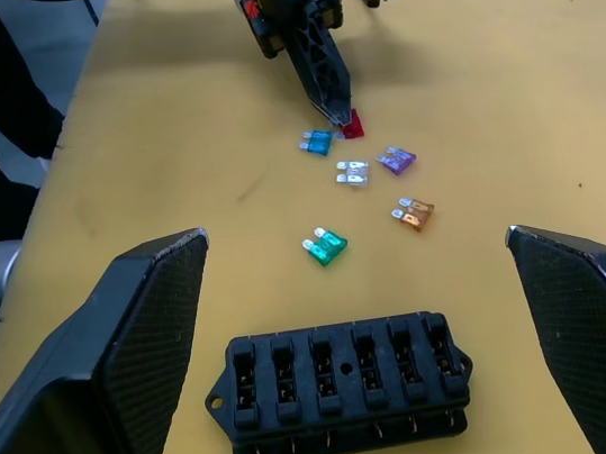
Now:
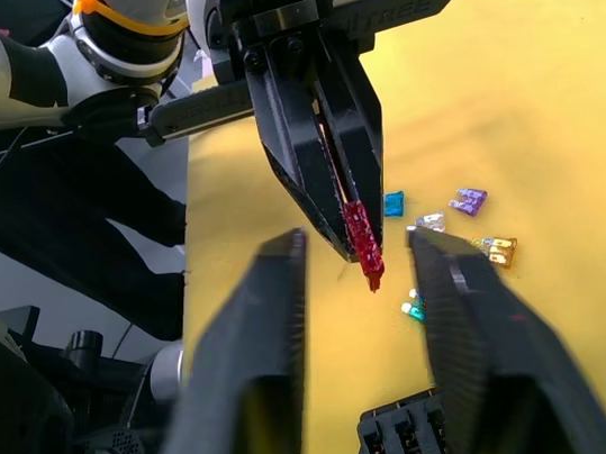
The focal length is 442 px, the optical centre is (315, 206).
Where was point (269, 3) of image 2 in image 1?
moved
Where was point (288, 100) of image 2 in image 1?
moved
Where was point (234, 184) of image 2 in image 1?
[146, 74]
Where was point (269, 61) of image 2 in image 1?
moved
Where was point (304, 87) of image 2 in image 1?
moved
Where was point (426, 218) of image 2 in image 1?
[351, 164]
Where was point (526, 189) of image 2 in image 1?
[452, 164]
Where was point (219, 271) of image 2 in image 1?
[102, 157]
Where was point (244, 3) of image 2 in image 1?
moved
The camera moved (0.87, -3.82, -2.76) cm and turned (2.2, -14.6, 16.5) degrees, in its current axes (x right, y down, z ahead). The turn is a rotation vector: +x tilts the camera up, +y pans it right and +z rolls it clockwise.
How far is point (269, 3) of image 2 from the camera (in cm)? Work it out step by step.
Same point in image 1: it moved, so can't triangulate
Estimated depth ≈ 12.9 cm
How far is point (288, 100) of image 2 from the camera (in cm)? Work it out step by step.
Same point in image 1: it moved, so can't triangulate
Estimated depth ≈ 12.6 cm
